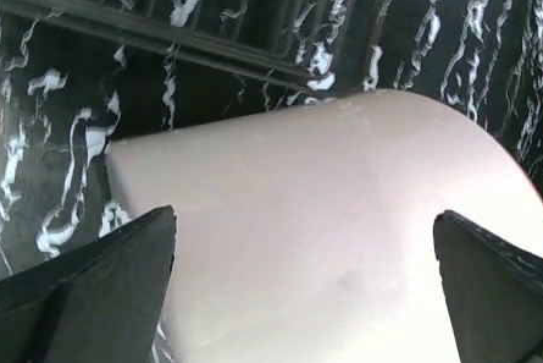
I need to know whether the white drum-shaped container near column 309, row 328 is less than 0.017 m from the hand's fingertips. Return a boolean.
False

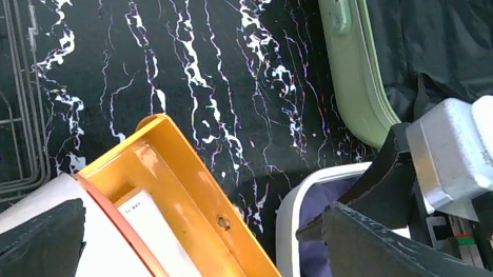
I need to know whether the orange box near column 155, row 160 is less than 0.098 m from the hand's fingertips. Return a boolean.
False

